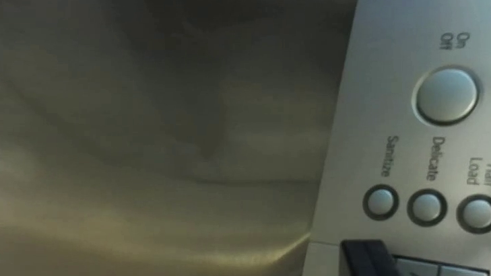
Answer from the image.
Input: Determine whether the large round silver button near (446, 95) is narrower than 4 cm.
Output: yes
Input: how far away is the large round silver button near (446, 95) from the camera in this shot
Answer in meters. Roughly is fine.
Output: 0.18
